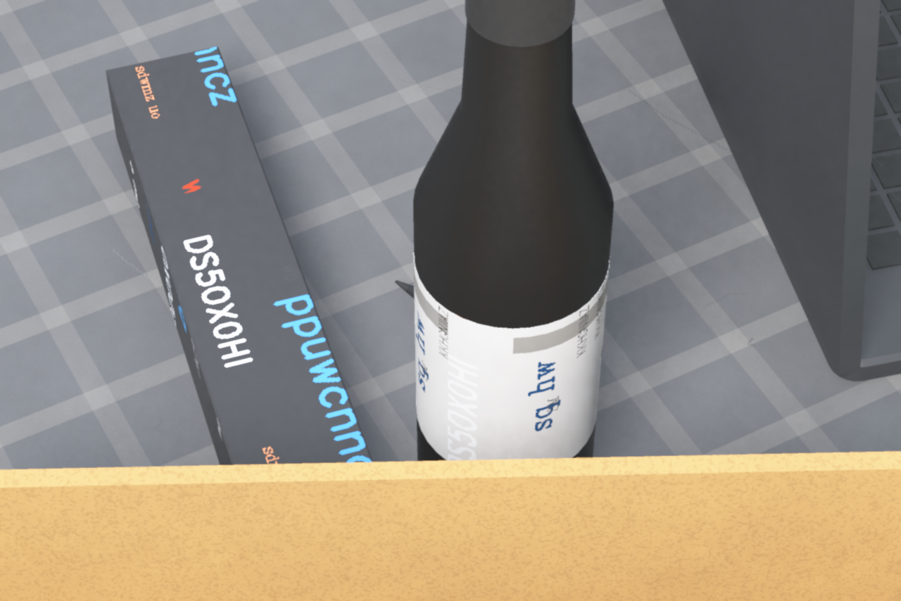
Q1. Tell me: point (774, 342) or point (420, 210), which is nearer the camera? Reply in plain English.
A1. Point (420, 210), it seems.

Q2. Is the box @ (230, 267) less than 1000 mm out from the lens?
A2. Yes.

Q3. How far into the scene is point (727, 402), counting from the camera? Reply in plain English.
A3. 777 mm.

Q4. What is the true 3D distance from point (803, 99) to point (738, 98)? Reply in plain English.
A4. Around 96 mm, point to point.

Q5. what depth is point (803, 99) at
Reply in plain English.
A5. Its depth is about 725 mm.

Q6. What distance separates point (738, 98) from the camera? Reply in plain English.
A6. Approximately 820 mm.

